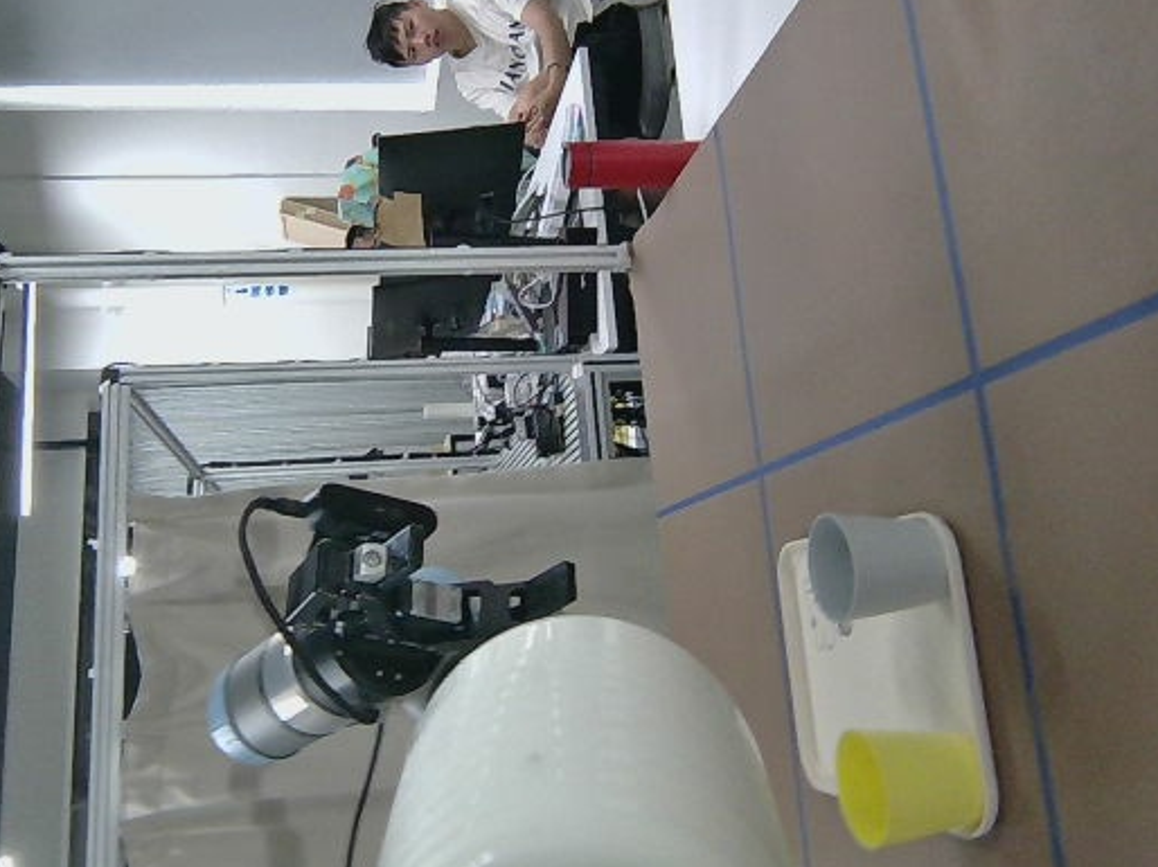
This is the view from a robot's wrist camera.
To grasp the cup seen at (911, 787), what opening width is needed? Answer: About 9.4 cm.
